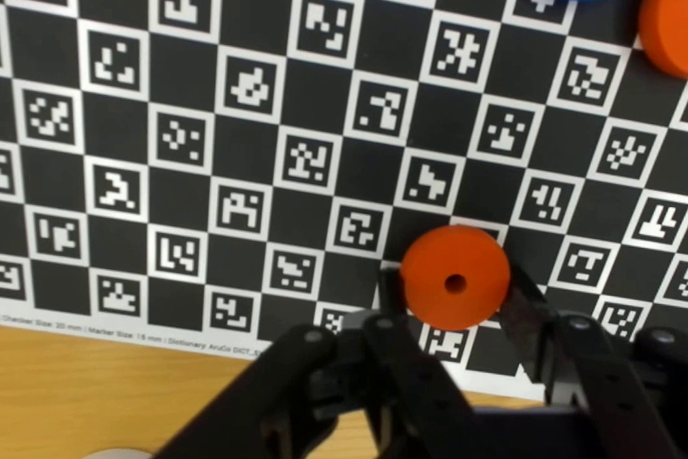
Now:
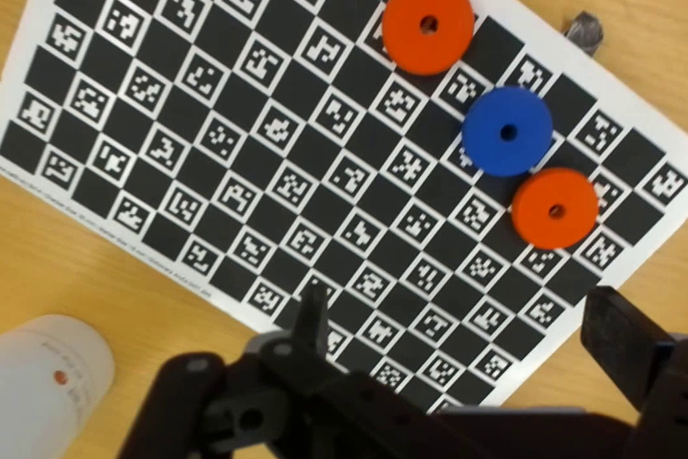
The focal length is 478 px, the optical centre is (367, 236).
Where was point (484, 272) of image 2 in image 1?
[631, 157]
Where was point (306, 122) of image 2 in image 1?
[286, 56]
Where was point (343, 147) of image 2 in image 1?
[353, 68]
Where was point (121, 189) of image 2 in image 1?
[89, 267]
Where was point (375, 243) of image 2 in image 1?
[457, 187]
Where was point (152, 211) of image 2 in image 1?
[142, 278]
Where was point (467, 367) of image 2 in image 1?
[652, 303]
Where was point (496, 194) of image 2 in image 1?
[608, 30]
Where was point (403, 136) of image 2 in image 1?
[434, 10]
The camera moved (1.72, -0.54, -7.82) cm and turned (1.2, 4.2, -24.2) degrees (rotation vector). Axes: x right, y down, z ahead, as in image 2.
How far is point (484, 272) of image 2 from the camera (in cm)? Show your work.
In image 1: (631, 157)
Lens distortion: small
With the camera's turn undone = (631, 157) rotated by (-1.2, -4.2, 24.2) degrees = (594, 273)
Shift in x = 594 - 484 = 110 px
Pixels from centre = 594 - 367 = 227 px
Depth = (focal length * move right - pixels from centre * move ahead) / shift = (478 * 1.72 - 227 * (-7.82)) / 110 = (822.16 - (-1775.14)) / 110 = 2597.3 / 110 = 23.6 cm
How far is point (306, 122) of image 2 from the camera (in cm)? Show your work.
In image 1: (286, 56)
Lens distortion: small
With the camera's turn undone = (286, 56) rotated by (-1.2, -4.2, 24.2) degrees = (331, 41)
Shift in y = 41 - 122 = -81 px
Pixels from centre = 41 - 236 = -195 px
Depth = (focal length * move down - pixels from centre * move ahead) / shift = (478 * (-0.54) - (-195) * (-7.82)) / (-81) = (-258.12 - 1524.9) / (-81) = -1783.02 / (-81) = 22.0 cm
